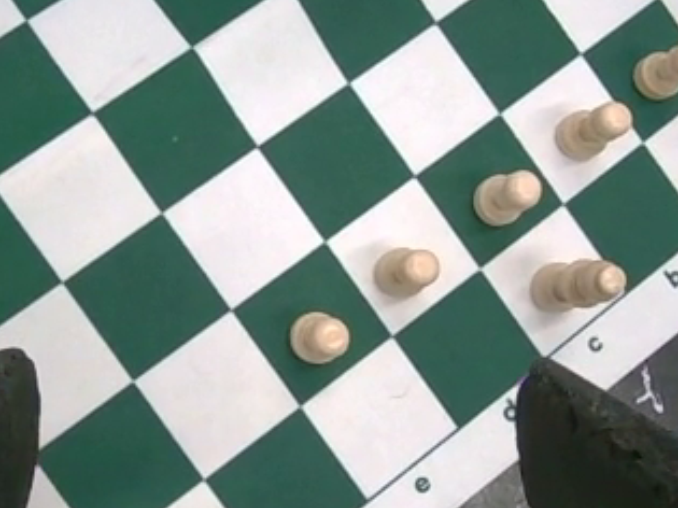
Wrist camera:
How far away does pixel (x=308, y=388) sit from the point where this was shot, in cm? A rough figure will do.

29 centimetres

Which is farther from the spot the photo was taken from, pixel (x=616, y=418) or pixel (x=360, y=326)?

Pixel (x=360, y=326)

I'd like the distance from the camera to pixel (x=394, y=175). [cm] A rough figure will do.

30 centimetres

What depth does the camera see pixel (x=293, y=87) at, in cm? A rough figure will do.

30 centimetres

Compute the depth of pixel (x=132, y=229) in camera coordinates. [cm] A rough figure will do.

28 centimetres

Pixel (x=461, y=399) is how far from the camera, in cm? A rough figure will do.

30 centimetres

